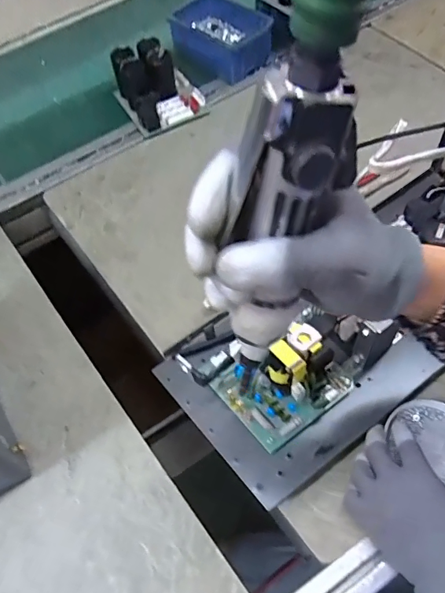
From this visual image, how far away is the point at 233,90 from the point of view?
78.0 centimetres

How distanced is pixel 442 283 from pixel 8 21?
3.361 feet

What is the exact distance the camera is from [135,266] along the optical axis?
58.2 centimetres

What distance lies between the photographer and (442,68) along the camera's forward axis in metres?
0.78

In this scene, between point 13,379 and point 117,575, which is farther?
point 13,379

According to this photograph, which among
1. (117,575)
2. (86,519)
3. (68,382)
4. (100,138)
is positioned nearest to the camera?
(117,575)

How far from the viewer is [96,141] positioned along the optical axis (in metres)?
0.74

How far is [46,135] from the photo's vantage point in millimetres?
767

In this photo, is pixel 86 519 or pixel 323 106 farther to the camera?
pixel 86 519

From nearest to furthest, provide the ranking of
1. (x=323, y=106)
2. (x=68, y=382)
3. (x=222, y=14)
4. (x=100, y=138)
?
(x=323, y=106) → (x=68, y=382) → (x=100, y=138) → (x=222, y=14)

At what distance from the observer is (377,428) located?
1.277 ft

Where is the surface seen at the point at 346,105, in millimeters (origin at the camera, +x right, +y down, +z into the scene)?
(47, -66, 193)

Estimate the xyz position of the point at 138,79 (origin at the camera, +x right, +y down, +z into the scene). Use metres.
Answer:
(-0.117, -0.274, 0.718)

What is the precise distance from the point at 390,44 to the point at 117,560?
861 millimetres

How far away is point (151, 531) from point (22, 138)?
0.64 m

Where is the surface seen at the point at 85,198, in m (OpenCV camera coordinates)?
(-0.183, -0.111, 0.648)

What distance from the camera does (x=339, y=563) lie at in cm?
33.7

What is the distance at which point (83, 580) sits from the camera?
343 mm

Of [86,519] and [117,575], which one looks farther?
[86,519]

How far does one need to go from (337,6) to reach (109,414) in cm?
38.9

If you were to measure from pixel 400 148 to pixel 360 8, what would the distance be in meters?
0.40

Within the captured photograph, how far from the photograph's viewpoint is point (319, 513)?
0.36m

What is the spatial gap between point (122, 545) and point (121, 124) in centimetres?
61.2
